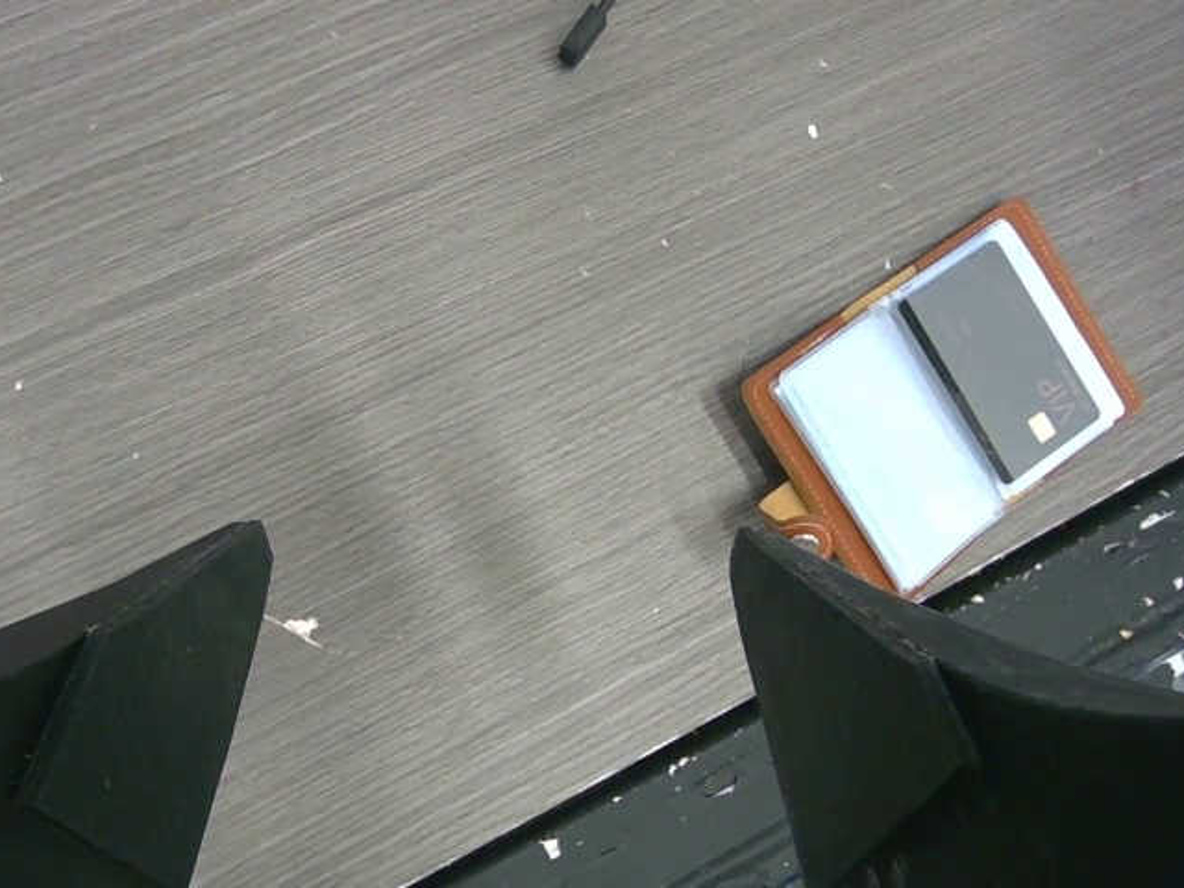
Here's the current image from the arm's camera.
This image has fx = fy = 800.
Input: Please report the distance between the lens and the card holder at column 809, row 509.
Output: roughly 11.5 inches
Input: What is the longest dimension of the dark card?
Output: roughly 3.3 inches
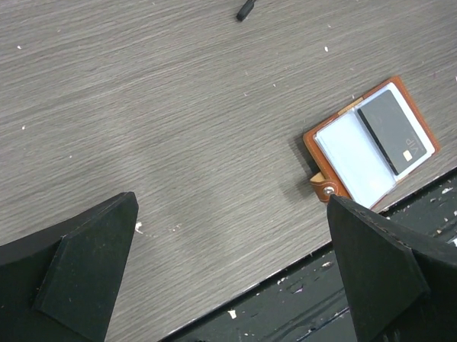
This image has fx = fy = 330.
Input: Please report the distance between the lens and the dark card.
Output: roughly 14.3 inches
